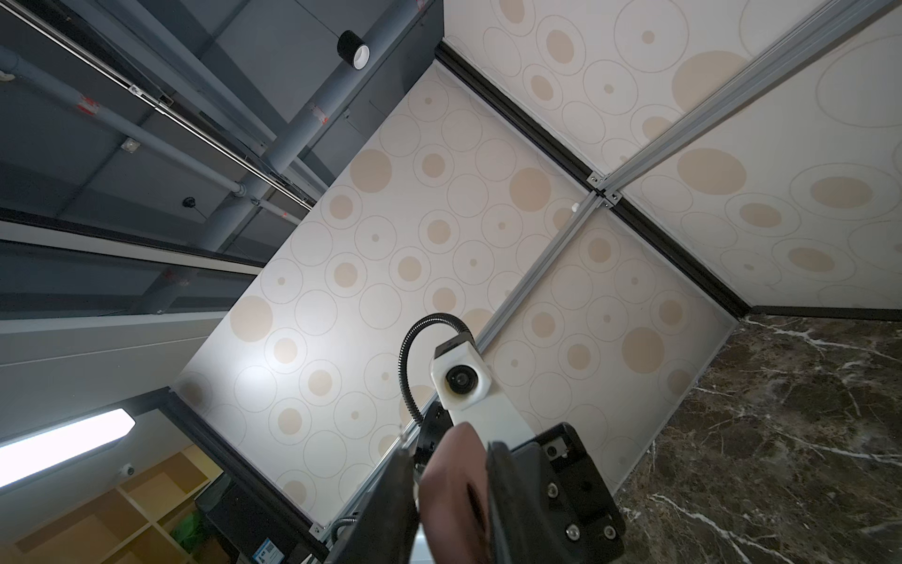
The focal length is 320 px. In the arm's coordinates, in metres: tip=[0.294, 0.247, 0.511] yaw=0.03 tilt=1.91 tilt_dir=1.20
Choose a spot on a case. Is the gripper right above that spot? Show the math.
Case: at (451, 483)
Going straight down, the gripper lands at: (455, 467)
Error right in the image ~ -0.004 m
Error up in the image ~ -0.003 m
Image right, in the arm's axes = (cos(yaw), sin(yaw)) = (cos(0.03), sin(0.03)) = (1.000, 0.030)
Image up, in the arm's axes = (-sin(yaw), cos(yaw)) = (-0.030, 1.000)
Move = error right * image right + error up * image up = -0.004 * (1.000, 0.030) + (-0.003) * (-0.030, 1.000) = (-0.004, -0.003) m
Goal = tip + move = (0.294, 0.247) + (-0.004, -0.003) = (0.290, 0.244) m
Length of the move = sqrt((-0.004)**2 + (-0.003)**2) = 0.005 m
Lined up (within 0.02 m)? 0.005 < 0.02, so yes
